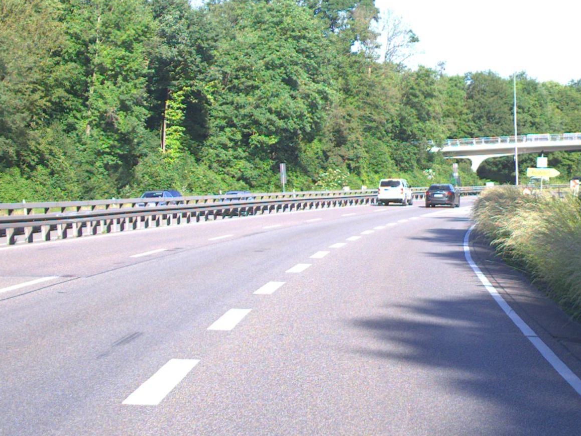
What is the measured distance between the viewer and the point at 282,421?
446 inches

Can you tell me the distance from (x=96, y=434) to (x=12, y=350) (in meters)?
5.44

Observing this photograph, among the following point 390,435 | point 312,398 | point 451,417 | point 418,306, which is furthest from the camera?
point 418,306

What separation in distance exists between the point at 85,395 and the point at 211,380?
1.22 metres

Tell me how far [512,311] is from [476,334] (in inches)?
123

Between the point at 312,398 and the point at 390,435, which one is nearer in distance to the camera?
the point at 390,435

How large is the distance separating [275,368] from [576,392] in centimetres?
270

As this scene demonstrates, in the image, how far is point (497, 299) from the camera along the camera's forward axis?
77.2 ft

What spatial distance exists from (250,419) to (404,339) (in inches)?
242

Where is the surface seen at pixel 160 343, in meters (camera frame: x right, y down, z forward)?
(-1.25, 1.20, 16.70)

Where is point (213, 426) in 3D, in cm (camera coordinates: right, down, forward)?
(-49, 132, 1099)

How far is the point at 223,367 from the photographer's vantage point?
47.5 ft

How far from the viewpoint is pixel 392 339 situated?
1739 cm

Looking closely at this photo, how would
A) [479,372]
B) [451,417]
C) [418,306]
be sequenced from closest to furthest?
[451,417]
[479,372]
[418,306]

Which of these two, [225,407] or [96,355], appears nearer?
[225,407]

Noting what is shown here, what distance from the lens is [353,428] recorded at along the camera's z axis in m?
11.0

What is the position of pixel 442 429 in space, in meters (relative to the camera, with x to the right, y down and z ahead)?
(0.97, 1.35, 11.03)

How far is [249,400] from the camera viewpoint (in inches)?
489

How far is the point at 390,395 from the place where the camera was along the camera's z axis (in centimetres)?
1280

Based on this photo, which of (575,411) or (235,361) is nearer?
(575,411)

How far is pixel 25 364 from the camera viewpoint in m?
14.6

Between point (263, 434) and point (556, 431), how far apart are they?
1891 mm

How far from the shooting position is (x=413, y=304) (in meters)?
22.5
